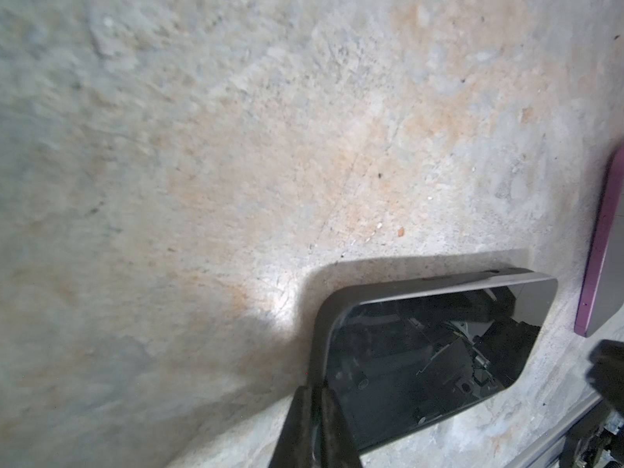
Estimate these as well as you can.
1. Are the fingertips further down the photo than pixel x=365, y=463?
No
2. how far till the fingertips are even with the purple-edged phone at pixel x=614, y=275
About 11.6 cm
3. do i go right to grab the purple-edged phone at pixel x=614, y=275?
Yes
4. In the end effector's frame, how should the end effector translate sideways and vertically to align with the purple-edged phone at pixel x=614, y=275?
Right by 24.9 cm / down by 2.4 cm
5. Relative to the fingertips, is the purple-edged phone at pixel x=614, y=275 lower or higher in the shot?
Higher
